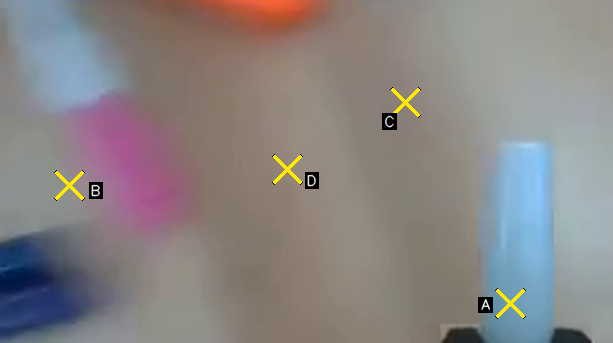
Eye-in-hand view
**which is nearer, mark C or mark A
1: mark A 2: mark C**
1

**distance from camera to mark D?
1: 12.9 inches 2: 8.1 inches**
2

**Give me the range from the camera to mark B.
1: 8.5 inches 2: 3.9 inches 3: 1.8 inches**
1

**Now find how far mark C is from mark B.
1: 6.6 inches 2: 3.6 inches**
2

